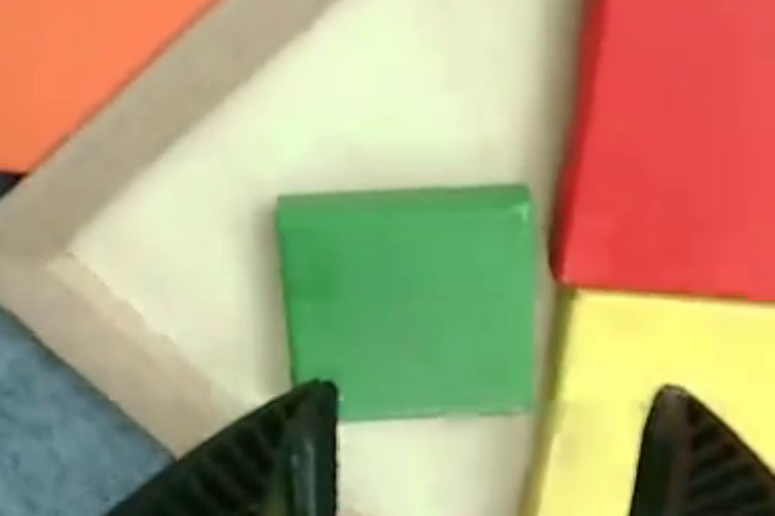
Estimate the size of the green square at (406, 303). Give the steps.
True span: about 3.5 cm
Edges: (287, 308), (535, 298)
Span in the image = sqrt((535 - 287)^2 + (308 - 298)^2) = 248 px
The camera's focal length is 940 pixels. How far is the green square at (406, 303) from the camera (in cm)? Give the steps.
Distance = focal length * true span / span in the image = 940 * 3.5 / 248 = 13.3 cm
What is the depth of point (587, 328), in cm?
13.6
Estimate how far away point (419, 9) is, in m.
0.12
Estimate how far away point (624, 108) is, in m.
0.12
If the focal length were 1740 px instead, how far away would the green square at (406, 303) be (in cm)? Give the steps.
Distance = focal length * true span / span in the image = 1740 * 3.5 / 248 = 24.6 cm
